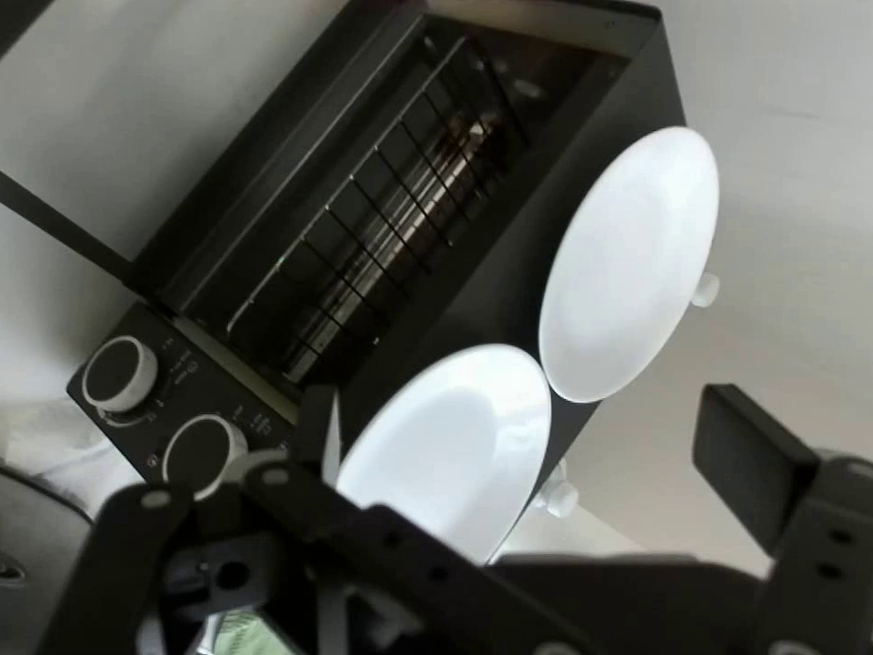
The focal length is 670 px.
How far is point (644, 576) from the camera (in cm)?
9.3
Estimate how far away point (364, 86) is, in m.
0.433
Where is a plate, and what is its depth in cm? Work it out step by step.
Position in the image: (638, 237)
Edges: (559, 395), (699, 133)
Size in pixels = sqrt((699 - 559)**2 + (395 - 133)**2) = 297 px
True size ~ 16.5 cm
Distance from the camera = focal length * true size / size in pixels = 670 * 16.5 / 297 = 37.2 cm
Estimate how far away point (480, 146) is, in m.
0.490
